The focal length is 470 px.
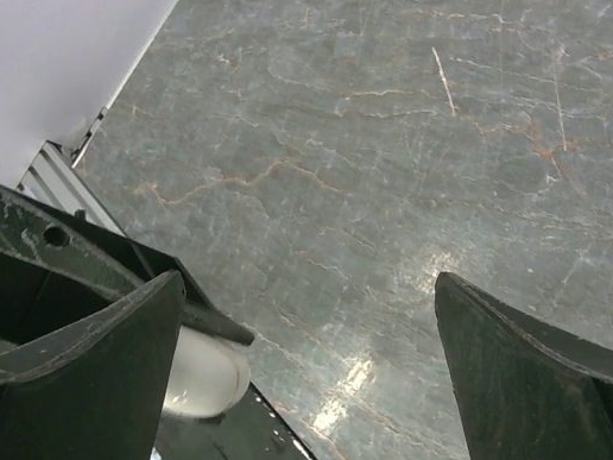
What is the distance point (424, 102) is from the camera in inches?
15.45

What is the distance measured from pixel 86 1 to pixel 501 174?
54.6 centimetres

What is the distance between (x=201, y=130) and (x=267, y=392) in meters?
0.285

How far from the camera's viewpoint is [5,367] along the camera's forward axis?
0.255 ft

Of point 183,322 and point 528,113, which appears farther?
point 528,113

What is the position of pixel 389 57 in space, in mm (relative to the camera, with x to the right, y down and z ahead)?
(75, -157, 418)

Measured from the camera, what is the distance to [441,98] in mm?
386

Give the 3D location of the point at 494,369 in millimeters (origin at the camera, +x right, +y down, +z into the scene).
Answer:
(41, 30, 101)

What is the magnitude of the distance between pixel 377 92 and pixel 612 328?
261 millimetres

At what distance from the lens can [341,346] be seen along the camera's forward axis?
1.261 feet

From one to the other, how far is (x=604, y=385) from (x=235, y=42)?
0.523 m

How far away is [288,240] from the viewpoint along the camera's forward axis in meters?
0.430

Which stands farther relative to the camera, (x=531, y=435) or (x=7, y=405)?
(x=531, y=435)

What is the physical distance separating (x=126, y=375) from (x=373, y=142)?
0.338 metres

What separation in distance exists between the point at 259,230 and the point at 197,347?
29.9 centimetres

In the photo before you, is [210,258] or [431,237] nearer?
[431,237]

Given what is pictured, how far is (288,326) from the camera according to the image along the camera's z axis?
1.350 feet

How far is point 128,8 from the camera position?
24.45 inches

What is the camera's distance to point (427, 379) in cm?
34.7

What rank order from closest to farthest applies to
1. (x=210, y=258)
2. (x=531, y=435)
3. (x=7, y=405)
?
(x=7, y=405) → (x=531, y=435) → (x=210, y=258)

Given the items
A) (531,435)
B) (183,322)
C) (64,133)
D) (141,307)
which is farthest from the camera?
(64,133)

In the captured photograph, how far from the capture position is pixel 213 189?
48.6cm

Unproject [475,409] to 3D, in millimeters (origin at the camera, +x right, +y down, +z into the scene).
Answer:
(42, 44, 114)
